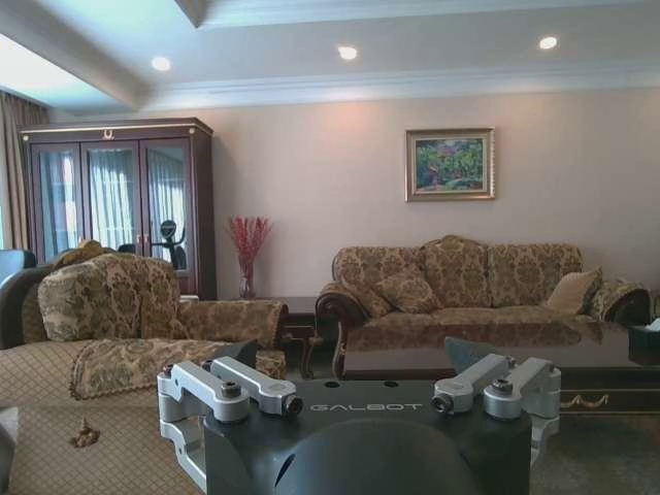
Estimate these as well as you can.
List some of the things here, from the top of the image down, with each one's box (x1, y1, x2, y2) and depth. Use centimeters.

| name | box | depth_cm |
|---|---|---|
| dark wooden cabinet | [21, 118, 217, 299] | 337.9 |
| framed painting | [405, 128, 495, 202] | 363.4 |
| brown floral sofa | [317, 235, 650, 378] | 313.5 |
| blue chair | [0, 250, 37, 287] | 255.9 |
| brown floral sofa | [0, 251, 287, 495] | 150.1 |
| glass vase | [239, 264, 256, 299] | 359.7 |
| patterned throw pillow | [374, 267, 439, 314] | 316.5 |
| patterned throw pillow | [543, 267, 602, 315] | 293.3 |
| wooden side table | [269, 297, 323, 380] | 293.0 |

